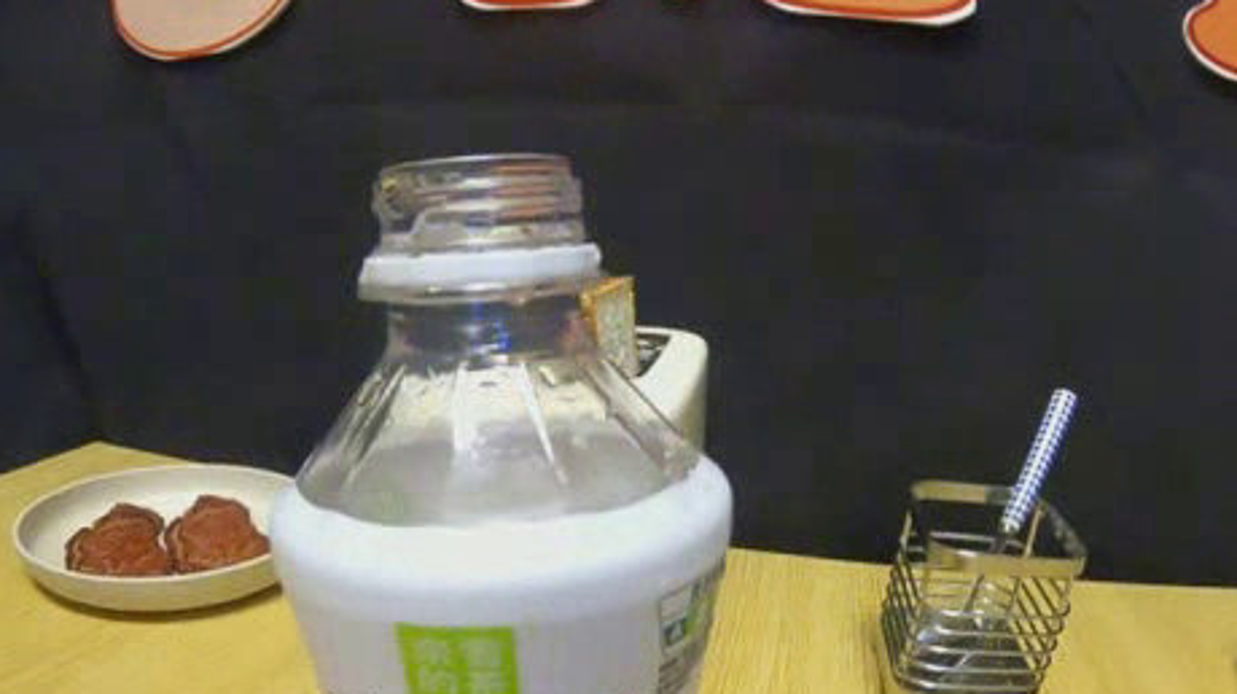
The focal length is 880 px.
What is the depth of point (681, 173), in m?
0.51
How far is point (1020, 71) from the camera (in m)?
0.42
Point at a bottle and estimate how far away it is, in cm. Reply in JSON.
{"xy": [504, 501], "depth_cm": 8.7}
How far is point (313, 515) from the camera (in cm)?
9.3
